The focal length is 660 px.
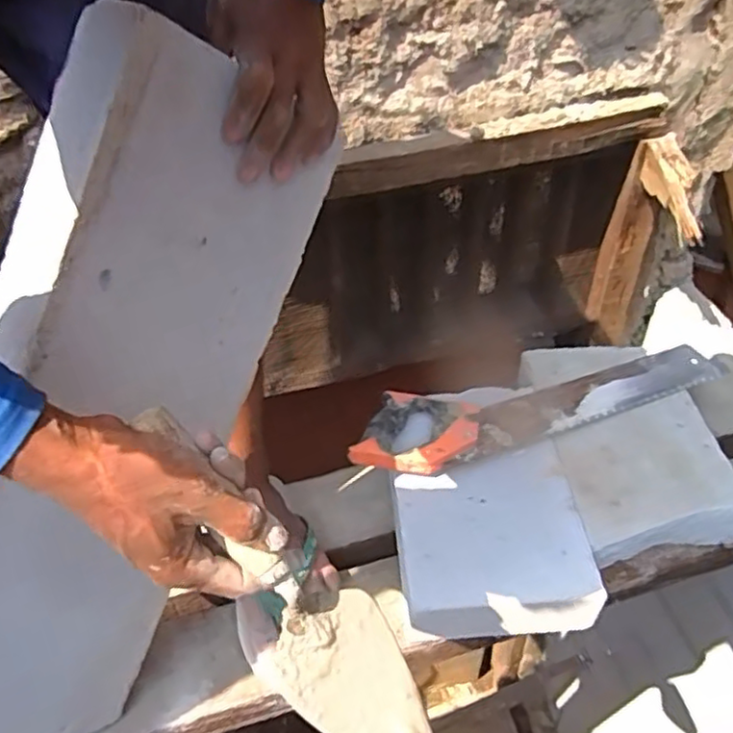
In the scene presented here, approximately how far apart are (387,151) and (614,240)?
0.452 m

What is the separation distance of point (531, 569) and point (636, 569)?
0.173m

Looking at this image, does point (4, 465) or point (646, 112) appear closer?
point (4, 465)

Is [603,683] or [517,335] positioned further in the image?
[603,683]

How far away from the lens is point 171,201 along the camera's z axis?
0.460 metres

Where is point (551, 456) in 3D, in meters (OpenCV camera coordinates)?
(0.220, 0.107, 0.782)

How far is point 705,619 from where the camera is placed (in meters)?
1.317

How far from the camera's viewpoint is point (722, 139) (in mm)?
1082

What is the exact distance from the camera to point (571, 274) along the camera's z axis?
4.000 feet

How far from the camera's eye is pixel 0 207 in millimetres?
893

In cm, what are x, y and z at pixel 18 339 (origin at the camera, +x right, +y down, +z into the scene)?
(-22.5, -1.8, 42.6)

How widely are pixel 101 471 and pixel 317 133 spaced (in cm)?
29.3

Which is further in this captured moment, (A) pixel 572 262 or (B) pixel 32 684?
(A) pixel 572 262

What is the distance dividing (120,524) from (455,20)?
0.807m

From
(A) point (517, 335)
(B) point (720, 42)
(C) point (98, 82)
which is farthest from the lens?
(A) point (517, 335)

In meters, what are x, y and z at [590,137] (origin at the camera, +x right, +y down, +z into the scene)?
(0.336, -0.345, 0.991)

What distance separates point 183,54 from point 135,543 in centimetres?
29.8

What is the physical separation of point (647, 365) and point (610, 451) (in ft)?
0.586

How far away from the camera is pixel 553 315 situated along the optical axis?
49.61 inches

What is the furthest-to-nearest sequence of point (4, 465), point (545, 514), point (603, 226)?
point (603, 226)
point (545, 514)
point (4, 465)

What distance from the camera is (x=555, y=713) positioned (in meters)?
2.174

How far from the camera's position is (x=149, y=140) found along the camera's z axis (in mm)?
429

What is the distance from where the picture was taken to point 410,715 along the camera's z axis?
422 millimetres
